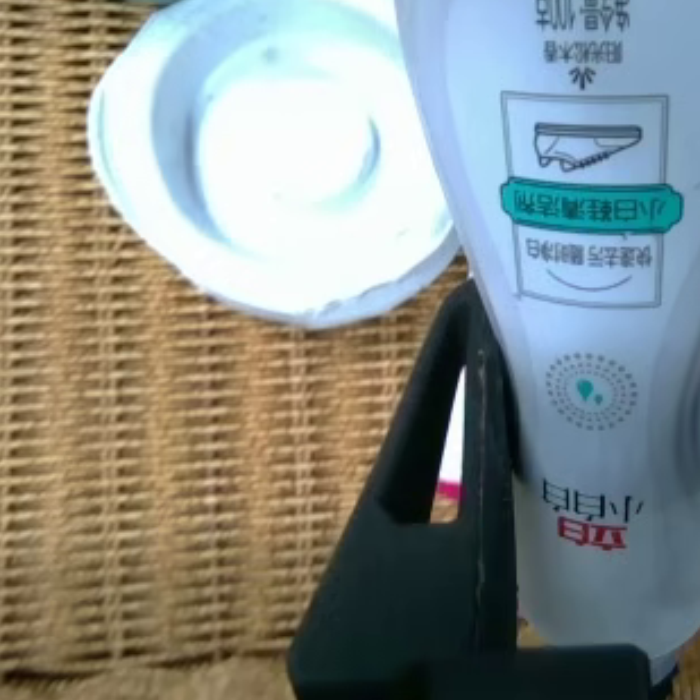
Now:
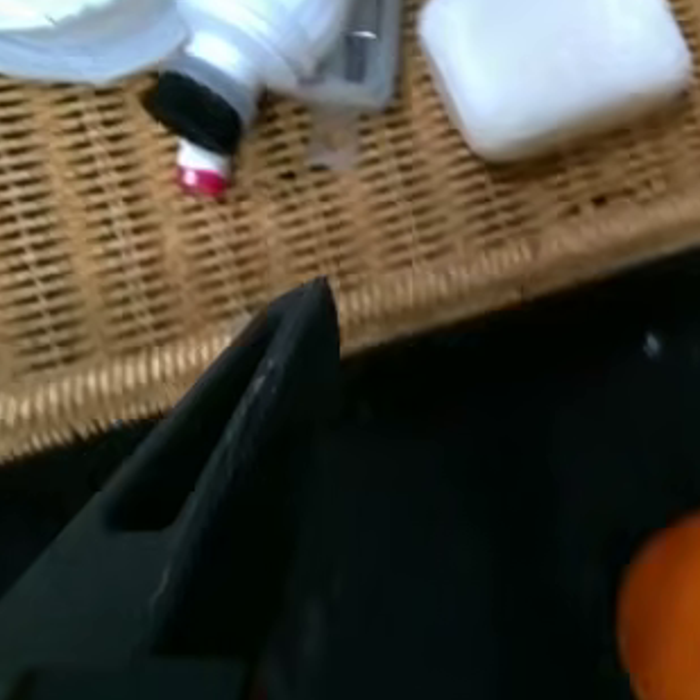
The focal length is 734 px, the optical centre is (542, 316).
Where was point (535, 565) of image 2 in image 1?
out of view
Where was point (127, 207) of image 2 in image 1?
[312, 463]
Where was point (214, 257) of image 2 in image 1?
hidden
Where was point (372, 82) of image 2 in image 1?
hidden
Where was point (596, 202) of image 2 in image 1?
out of view
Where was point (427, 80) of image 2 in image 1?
hidden
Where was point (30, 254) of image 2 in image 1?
[211, 497]
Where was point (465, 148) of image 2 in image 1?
hidden
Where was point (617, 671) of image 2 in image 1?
out of view
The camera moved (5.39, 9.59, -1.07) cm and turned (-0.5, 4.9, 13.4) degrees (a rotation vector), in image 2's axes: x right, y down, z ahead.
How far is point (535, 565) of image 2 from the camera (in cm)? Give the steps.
Same point in image 1: out of view, so can't triangulate
Depth by eye ≈ 24.5 cm
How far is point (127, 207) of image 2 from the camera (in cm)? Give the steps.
Same point in image 1: (312, 463)
Lens distortion: small
With the camera's turn undone = (312, 463) rotated by (0.5, -4.9, -13.4) degrees = (283, 519)
Shift in y = 519 - 207 = 312 px
Pixels from centre = 519 - 316 = 203 px
Depth = (focal length · move down - pixels from centre · move ahead) / shift = (734 · 9.59 - 203 · (-1.07)) / 312 = (7039.06 - (-217.21)) / 312 = 7256.27 / 312 = 23.3 cm
